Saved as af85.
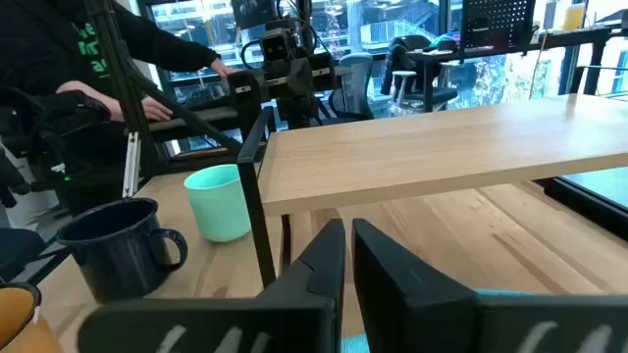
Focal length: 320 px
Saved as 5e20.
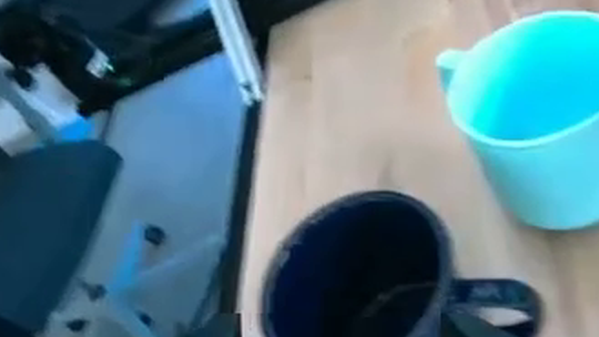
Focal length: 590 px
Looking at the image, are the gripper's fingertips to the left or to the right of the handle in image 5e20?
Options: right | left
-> left
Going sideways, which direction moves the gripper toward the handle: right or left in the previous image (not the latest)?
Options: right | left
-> left
